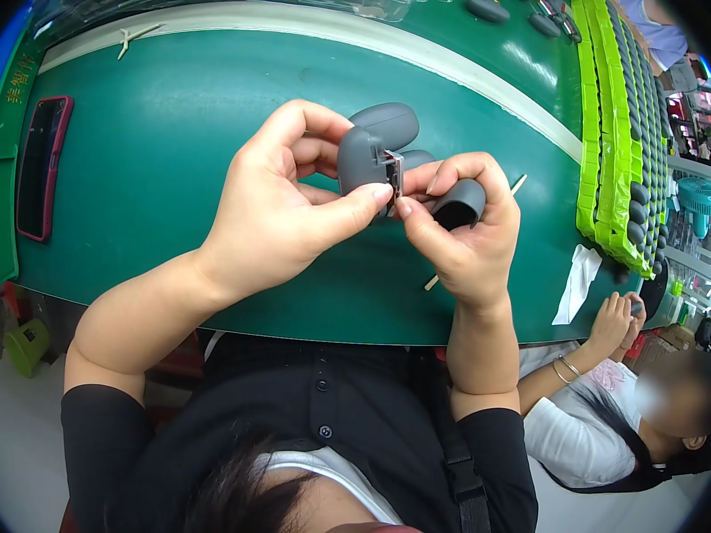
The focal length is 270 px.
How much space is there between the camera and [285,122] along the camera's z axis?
124 millimetres

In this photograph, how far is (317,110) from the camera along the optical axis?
133 millimetres

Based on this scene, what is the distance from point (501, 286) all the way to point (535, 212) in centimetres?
20.3

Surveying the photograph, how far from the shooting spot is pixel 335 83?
205 millimetres

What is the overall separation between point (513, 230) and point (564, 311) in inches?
14.06

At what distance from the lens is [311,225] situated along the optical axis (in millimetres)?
133

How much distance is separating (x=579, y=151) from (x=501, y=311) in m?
0.329

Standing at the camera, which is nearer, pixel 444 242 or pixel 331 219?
pixel 331 219

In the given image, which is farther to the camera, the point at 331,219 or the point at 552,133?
the point at 552,133

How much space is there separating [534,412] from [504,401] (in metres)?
0.184

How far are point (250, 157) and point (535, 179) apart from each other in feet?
1.099

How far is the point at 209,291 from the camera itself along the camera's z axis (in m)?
0.140

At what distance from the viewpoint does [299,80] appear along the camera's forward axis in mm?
196

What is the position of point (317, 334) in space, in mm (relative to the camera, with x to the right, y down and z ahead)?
(-38, 67, 264)

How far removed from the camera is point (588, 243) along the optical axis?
33.7 centimetres

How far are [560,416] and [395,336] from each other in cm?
35.1

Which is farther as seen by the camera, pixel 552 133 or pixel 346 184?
pixel 552 133

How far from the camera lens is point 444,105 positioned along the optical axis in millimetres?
234

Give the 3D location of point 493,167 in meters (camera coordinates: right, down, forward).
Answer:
(0.082, -0.058, 0.138)

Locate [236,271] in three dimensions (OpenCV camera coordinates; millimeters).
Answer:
(-63, 2, 135)

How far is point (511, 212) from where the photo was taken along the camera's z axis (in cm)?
14.8
